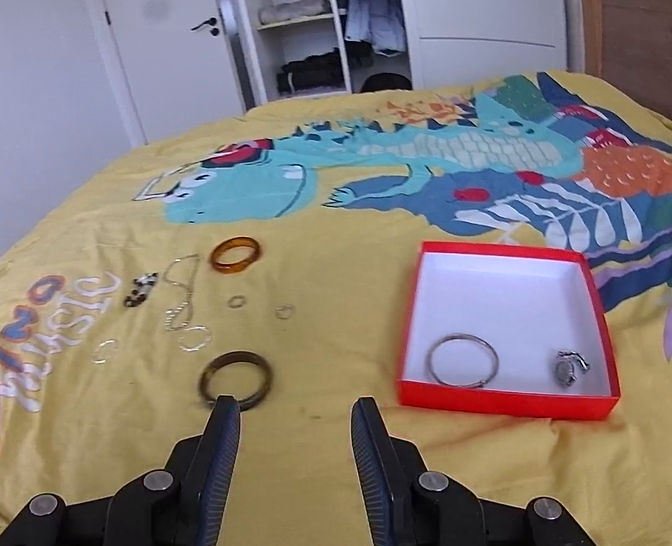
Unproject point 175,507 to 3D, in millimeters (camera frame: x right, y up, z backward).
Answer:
(-31, -47, -63)

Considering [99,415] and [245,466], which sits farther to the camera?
[99,415]

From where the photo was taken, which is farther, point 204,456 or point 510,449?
point 510,449

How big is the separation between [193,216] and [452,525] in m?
0.712

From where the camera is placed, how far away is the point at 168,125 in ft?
7.292

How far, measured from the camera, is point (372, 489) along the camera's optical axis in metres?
0.076

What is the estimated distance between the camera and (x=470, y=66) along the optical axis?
1440mm

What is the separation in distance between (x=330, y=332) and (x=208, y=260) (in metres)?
0.249

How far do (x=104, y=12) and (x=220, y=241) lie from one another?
2.387 meters

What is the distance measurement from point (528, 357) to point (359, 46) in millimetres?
1610

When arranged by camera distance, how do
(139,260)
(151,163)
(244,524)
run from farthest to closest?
(151,163) > (139,260) > (244,524)

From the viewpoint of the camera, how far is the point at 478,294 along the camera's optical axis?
0.427m

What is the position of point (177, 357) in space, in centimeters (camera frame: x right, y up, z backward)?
(-18.0, -9.5, -40.9)

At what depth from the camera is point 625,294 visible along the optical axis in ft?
1.211

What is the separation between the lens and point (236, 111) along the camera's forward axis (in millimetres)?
2061

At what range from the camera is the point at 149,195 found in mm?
828

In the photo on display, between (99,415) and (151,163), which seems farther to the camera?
(151,163)

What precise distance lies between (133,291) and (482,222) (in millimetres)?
523

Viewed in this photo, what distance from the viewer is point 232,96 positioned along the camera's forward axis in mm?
2002

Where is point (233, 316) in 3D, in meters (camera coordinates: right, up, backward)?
(-0.123, -0.052, -0.456)

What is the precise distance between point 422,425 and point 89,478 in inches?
12.48

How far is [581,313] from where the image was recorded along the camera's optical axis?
36.7cm

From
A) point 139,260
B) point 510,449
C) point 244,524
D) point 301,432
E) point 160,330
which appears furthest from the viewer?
point 139,260
